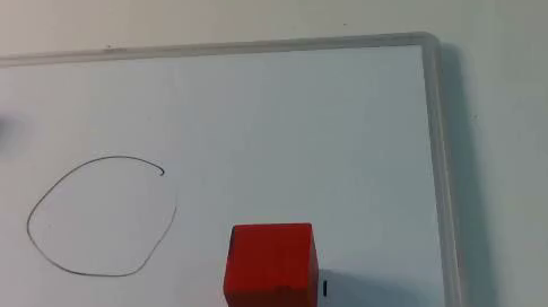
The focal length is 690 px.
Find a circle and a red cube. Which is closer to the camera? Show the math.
Circle: pixel (101, 215), depth ≈ 51.3 cm
Red cube: pixel (270, 275), depth ≈ 40.1 cm
Comparison: 40.1 < 51.3
Answer: red cube
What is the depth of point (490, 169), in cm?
53.0
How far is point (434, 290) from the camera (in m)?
0.45
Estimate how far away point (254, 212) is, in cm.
50.6
